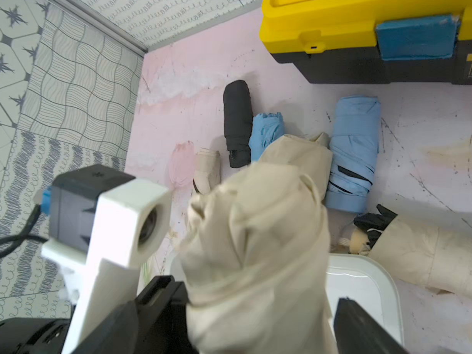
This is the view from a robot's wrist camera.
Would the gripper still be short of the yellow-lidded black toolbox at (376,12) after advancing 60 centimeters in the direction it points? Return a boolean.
False
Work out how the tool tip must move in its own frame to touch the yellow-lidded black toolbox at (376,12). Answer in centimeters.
Right 13.8 centimeters, up 10.3 centimeters and forward 22.9 centimeters.
